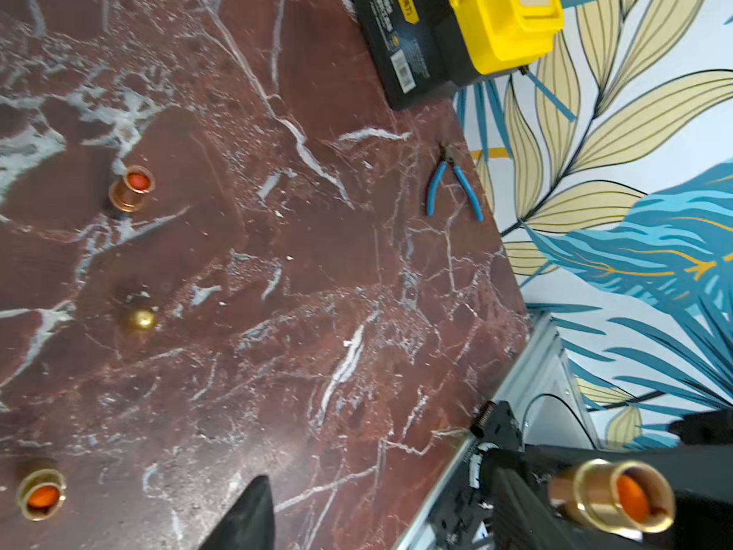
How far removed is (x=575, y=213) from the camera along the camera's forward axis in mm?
604

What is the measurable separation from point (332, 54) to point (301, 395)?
0.351 metres

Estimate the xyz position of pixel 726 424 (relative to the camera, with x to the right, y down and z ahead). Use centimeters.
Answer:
(15.9, 6.1, 16.7)

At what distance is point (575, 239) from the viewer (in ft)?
2.041

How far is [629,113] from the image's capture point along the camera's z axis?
501 millimetres

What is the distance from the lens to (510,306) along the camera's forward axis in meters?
0.625

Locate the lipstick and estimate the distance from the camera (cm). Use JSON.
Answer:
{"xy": [614, 495], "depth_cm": 10.9}

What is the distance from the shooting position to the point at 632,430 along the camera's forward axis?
2.295 feet

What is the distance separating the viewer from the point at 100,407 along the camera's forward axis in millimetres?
271

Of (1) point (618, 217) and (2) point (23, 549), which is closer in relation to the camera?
(2) point (23, 549)

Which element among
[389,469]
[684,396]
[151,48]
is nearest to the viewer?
[151,48]

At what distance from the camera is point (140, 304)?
29.4 cm

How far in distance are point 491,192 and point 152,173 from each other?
54.5 cm

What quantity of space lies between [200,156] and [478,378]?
1.406 feet

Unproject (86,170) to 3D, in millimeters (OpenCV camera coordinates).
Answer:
(-195, -69, 283)

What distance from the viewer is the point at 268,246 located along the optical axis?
36.5cm

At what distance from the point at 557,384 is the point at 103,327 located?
67.5 cm

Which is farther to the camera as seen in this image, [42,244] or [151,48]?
[151,48]
